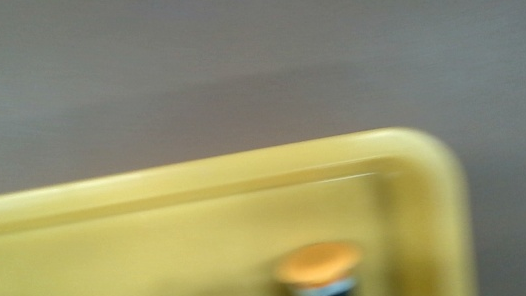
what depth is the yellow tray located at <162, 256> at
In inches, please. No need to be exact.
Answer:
Approximately 9 inches.
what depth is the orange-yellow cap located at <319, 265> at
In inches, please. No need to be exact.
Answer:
Approximately 8 inches.
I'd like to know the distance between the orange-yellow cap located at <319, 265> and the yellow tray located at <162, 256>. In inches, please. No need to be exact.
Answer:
Approximately 3 inches.
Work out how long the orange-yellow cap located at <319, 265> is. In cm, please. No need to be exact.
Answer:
Approximately 5 centimetres.
